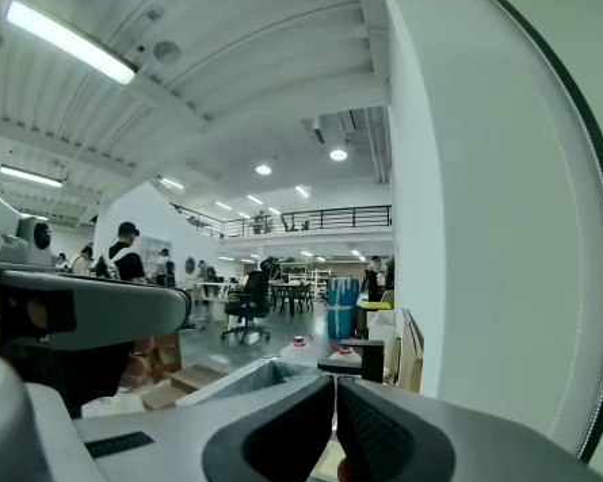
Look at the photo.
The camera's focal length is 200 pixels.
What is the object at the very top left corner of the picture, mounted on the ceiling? It is a long, bright ceiling light.
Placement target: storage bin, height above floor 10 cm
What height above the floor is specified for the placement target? 10 cm
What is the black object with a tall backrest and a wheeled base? An office chair
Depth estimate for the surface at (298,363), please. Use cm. 66.8 cm
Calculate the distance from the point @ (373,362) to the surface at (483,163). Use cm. 42.0 cm
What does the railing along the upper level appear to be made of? Dark-coloured metal
